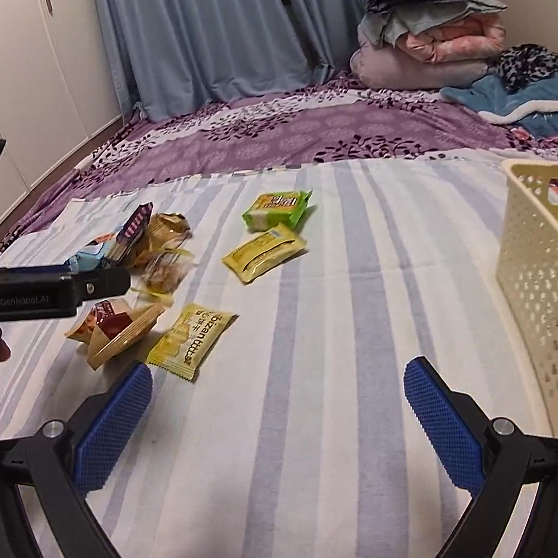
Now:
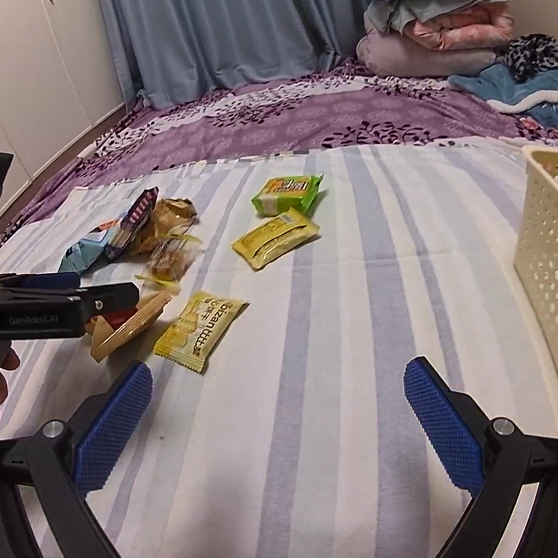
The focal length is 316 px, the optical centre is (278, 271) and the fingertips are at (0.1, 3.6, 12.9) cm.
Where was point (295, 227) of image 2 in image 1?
[284, 242]
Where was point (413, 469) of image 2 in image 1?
[392, 473]
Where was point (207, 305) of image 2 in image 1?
[198, 316]
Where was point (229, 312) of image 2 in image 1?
[219, 323]
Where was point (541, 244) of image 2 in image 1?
[522, 256]
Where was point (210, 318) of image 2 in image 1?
[201, 329]
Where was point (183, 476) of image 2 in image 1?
[174, 478]
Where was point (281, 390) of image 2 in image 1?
[267, 397]
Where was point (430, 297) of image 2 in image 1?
[413, 309]
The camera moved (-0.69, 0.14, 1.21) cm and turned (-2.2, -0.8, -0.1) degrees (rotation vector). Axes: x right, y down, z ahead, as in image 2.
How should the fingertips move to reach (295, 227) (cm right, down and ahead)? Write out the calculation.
Same point in image 1: (284, 242)
Lens distortion: small
Corrected for the turn = (284, 242) rotated by (2.2, 0.8, 0.1) degrees = (289, 230)
Shift in x = 289 - 295 = -6 px, too small to triangulate
Depth by eye ≈ 30.9 cm
Right of the camera = (x - centre x) × depth / focal length = (295 - 278) × 30.9 / 316 = 1.7 cm
Down from the camera = (y - centre y) × depth / focal length = (227 - 271) × 30.9 / 316 = -4.3 cm
From the fingertips = (right, down, depth) - fingertips = (1.7, -4.3, 30.9) - (0.1, 3.6, 12.9) = (1.6, -7.9, 18.0) cm
Between the fingers? no
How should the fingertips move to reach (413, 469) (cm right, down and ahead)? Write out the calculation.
Same point in image 1: (392, 473)
Lens distortion: too large to triangulate
Depth by eye ≈ 13.9 cm
Right of the camera ≈ 7.6 cm
Down from the camera ≈ 11.1 cm
From the fingertips = (right, down, depth) - fingertips = (7.6, 11.1, 13.9) - (0.1, 3.6, 12.9) = (7.5, 7.5, 1.0) cm
Between the fingers? no
